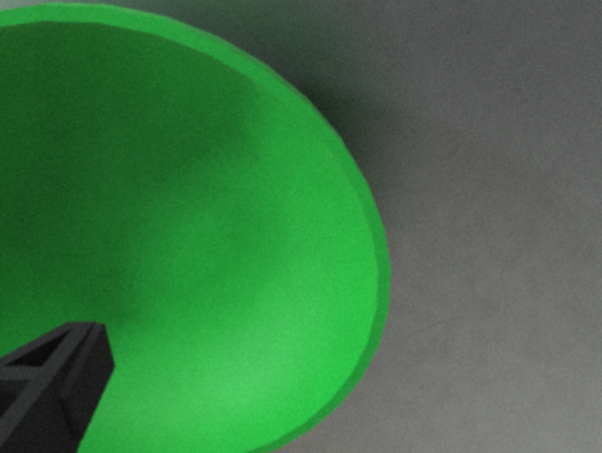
Checking: how far is the bowl at (123,227) from my camera right now? I need it in mm. A rough figure will do. Answer in a sentence.
=> The depth is 212 mm.
How far into the scene is the point at (601,222), counting from the camera? I need it in mm. A rough figure will do. Tell me briefly.
=> Close to 206 mm.
Give me the direct distance from the point at (94,311) to the bowl at (123,227). I need it in mm. A rough figure will do. Tell me briefly.
=> Roughly 30 mm.
Guess how far the point at (94,311) is from the lens. I need it in mm. A rough figure will do. Tell me briefly.
=> Roughly 227 mm.
Please report the distance between the lens and the point at (564,410). I need it in mm. A rough figure will do. Answer in a sentence.
=> The camera is 241 mm from the point at (564,410).
Please report the distance between the lens and the point at (336,91). I need it in mm. A rough figure will do. Tell me briefly.
=> Depth: 193 mm.
